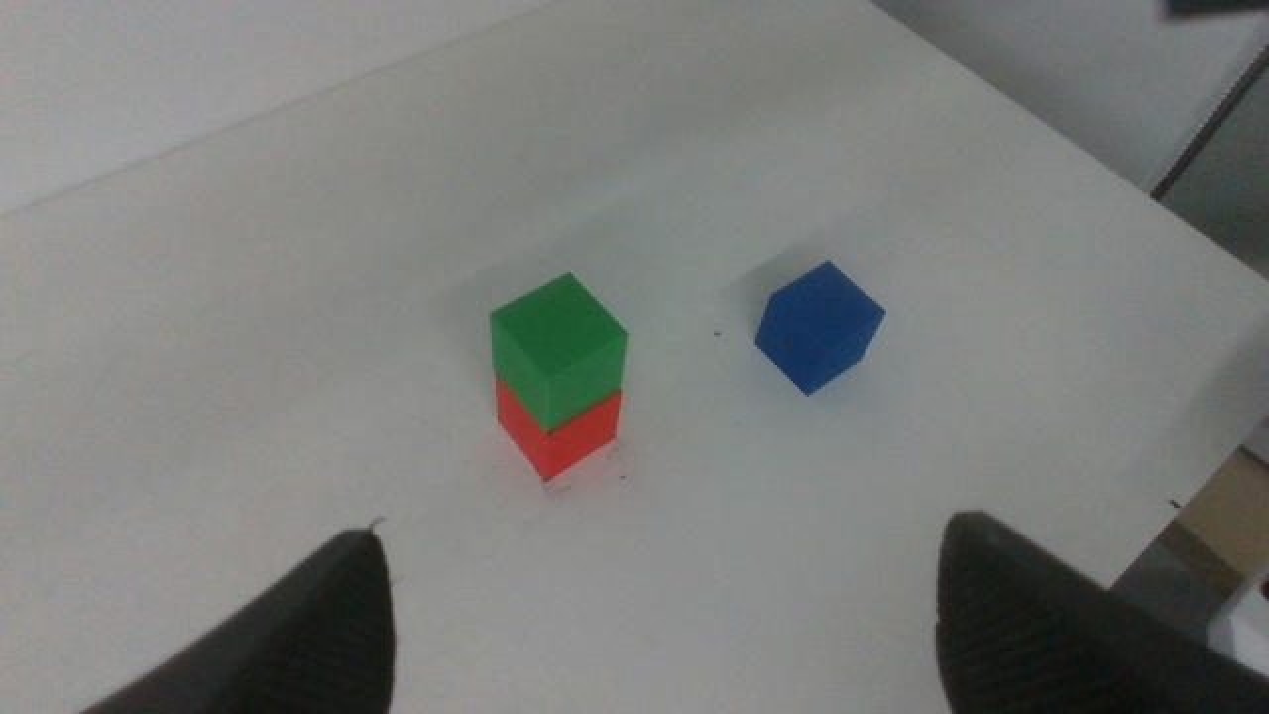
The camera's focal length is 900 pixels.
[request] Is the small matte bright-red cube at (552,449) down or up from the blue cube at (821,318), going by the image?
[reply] down
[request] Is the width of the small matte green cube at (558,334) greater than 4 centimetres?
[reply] yes
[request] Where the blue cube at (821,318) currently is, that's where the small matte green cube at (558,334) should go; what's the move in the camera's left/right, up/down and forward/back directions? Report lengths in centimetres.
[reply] 15.0 right, then 1.2 up, then 8.8 forward
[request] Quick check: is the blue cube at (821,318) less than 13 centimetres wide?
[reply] yes
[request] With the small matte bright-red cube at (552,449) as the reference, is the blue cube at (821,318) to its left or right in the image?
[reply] right
